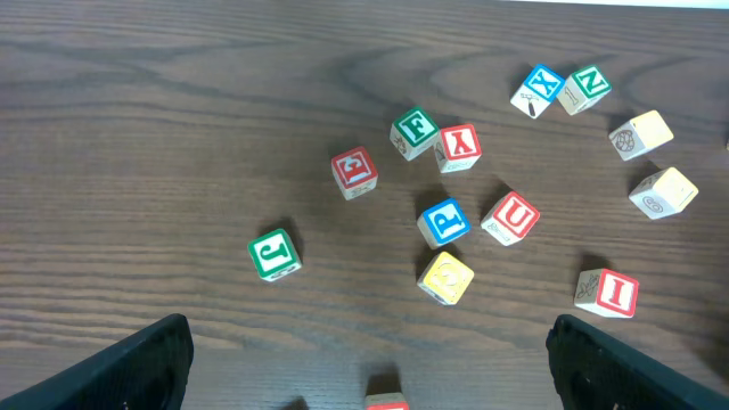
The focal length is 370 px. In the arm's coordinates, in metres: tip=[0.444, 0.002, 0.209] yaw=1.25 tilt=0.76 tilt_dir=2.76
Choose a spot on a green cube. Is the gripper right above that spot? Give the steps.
Green cube: at (271, 249)
Going straight down, the gripper lands at: (350, 325)
Offset right in the image: about -0.061 m
Offset up in the image: about 0.056 m
Image right, in the arm's axes = (cos(yaw), sin(yaw)) = (cos(1.25), sin(1.25)) = (0.315, 0.949)
Image up, in the arm's axes = (-sin(yaw), cos(yaw)) = (-0.949, 0.315)
Move = offset right * image right + offset up * image up = -0.061 * (0.315, 0.949) + 0.056 * (-0.949, 0.315) = (-0.072, -0.040) m
Goal = tip + move = (0.444, 0.002) + (-0.072, -0.040) = (0.372, -0.038) m
Distance to move = sqrt((-0.072)^2 + (-0.040)^2) = 0.082 m
Lined up (within 0.02 m)? 0.082 >= 0.02, so no
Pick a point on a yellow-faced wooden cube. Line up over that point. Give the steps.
Yellow-faced wooden cube: at (447, 278)
Going straight down, the gripper lands at: (350, 325)
Offset right in the image: about 0.073 m
Offset up in the image: about 0.036 m
Image right, in the arm's axes = (cos(yaw), sin(yaw)) = (cos(1.25), sin(1.25)) = (0.315, 0.949)
Image up, in the arm's axes = (-sin(yaw), cos(yaw)) = (-0.949, 0.315)
Move = offset right * image right + offset up * image up = 0.073 * (0.315, 0.949) + 0.036 * (-0.949, 0.315) = (-0.011, 0.081) m
Goal = tip + move = (0.444, 0.002) + (-0.011, 0.081) = (0.433, 0.083) m
Distance to move = sqrt((-0.011)^2 + 0.081^2) = 0.082 m
Lined up already (within 0.02 m)? 0.082 >= 0.02, so no
